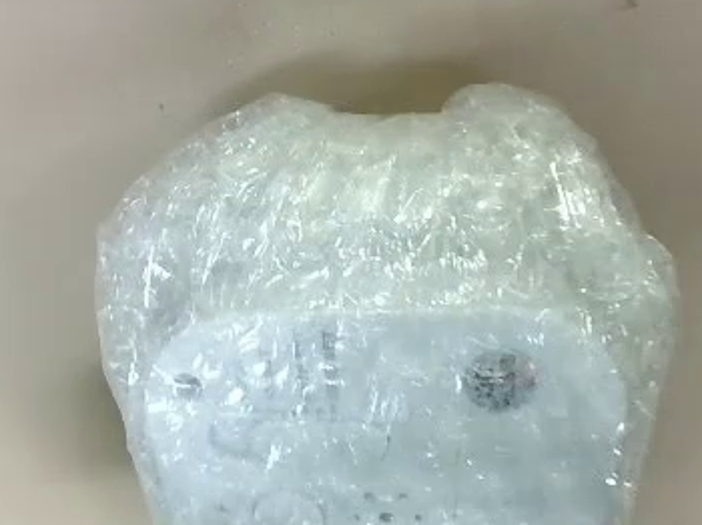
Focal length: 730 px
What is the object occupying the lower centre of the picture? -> It is a pale, flat-faced item with rounded corners, enclosed in shiny, translucent plastic wrapping.
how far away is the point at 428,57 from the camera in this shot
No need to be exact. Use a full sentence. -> The camera is separated from the point at 428,57 by 0.12 meters.
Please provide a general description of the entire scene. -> A whitish item covered in crinkled, translucent plastic wrapping rests on a plain beige surface and extends past the bottom of the frame. A dark, roundish mark and some indistinct grey markings can be seen through the wrapping, which reflects many small highlights. No other distinct objects are visible around it.
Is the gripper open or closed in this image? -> No gripper is visible.
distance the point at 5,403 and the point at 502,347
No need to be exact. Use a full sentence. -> The point at 5,403 and the point at 502,347 are 0.13 meters apart.
